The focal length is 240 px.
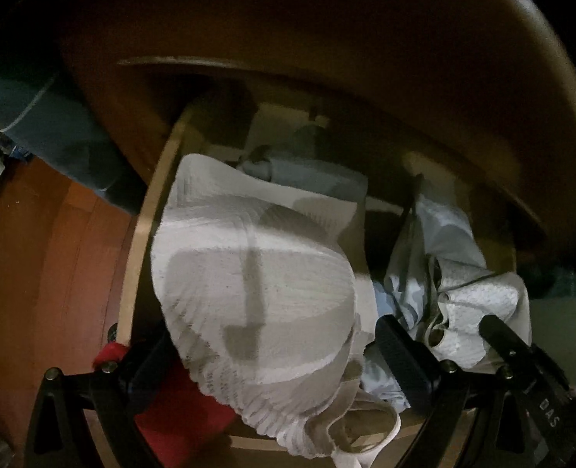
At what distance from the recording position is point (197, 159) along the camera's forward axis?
0.121 metres

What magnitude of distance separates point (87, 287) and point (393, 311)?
55.0cm

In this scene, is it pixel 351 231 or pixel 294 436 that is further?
pixel 351 231

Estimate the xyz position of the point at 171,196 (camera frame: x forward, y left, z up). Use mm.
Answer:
(111, 60, 20)

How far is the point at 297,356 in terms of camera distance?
0.101m

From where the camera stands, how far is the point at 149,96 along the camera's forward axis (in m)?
0.100

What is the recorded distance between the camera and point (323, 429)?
0.303 ft

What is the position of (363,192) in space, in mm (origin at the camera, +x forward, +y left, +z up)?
(180, -60, 34)

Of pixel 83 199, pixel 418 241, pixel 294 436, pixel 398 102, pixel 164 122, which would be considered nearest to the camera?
pixel 398 102

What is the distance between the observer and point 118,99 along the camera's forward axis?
83 millimetres

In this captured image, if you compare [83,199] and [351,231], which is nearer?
[351,231]

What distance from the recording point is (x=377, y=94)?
6.9 cm

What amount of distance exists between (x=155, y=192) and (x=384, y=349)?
0.487 feet

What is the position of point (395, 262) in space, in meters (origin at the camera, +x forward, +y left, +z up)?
(0.158, -0.077, -0.020)

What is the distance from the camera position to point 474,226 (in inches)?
10.12

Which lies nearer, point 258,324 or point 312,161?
point 258,324

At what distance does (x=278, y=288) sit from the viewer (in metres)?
0.103

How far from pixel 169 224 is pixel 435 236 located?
200 millimetres

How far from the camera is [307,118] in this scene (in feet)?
0.757

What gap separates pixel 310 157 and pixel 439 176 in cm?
20.1

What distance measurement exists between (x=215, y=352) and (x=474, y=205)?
1.174ft

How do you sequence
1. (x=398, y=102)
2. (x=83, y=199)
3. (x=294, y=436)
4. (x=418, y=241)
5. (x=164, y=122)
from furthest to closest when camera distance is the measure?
(x=83, y=199) → (x=418, y=241) → (x=164, y=122) → (x=294, y=436) → (x=398, y=102)

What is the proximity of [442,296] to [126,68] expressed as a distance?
0.697 ft
